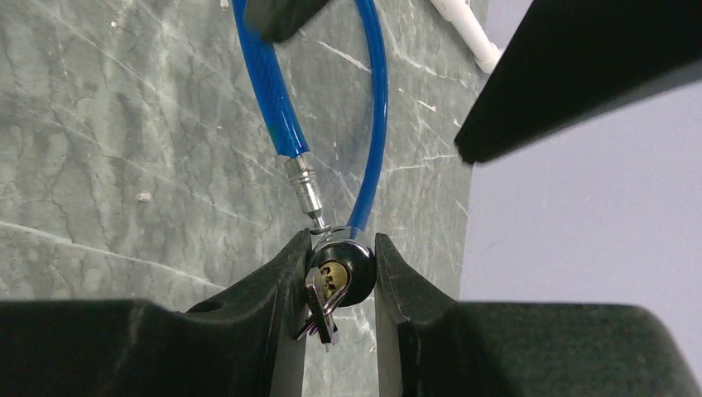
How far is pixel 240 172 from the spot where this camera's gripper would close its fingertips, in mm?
94

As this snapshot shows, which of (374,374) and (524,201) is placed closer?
(374,374)

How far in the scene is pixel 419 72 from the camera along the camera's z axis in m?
0.388

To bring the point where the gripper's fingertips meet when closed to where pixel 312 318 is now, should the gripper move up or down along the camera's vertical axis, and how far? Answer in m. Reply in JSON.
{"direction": "down", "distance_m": 0.021}

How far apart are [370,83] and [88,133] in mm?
219

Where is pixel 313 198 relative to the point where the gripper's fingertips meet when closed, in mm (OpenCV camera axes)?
(-12, -18, -6)

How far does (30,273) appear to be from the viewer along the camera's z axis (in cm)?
13.6

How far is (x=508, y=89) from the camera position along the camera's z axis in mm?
129

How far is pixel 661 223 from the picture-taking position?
438 mm

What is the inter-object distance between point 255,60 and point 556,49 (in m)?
0.108

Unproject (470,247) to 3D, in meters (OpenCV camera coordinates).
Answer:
(0.178, 0.080, 0.564)

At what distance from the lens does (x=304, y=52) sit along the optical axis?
245 mm

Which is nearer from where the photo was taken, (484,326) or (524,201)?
(484,326)

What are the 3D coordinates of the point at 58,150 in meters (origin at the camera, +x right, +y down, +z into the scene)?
(-0.118, -0.018, 0.140)

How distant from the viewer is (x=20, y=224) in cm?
13.3

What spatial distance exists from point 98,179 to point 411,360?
0.518 feet

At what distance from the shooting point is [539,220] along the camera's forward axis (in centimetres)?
51.3

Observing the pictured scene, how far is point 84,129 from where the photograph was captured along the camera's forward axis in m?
0.146

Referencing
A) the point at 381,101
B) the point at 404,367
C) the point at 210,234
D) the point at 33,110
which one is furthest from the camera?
the point at 381,101

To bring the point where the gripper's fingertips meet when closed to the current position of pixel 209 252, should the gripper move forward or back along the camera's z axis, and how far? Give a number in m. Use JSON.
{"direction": "forward", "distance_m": 0.050}

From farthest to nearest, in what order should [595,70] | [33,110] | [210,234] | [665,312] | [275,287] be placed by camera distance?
[665,312], [210,234], [33,110], [595,70], [275,287]

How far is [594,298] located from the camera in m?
0.457

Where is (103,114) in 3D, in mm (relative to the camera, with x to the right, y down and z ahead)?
(-108, -35, 151)

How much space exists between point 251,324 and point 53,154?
0.133m

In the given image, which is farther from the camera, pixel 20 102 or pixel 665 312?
pixel 665 312

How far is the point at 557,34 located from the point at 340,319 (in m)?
0.260

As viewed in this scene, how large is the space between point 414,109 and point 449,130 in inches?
4.12
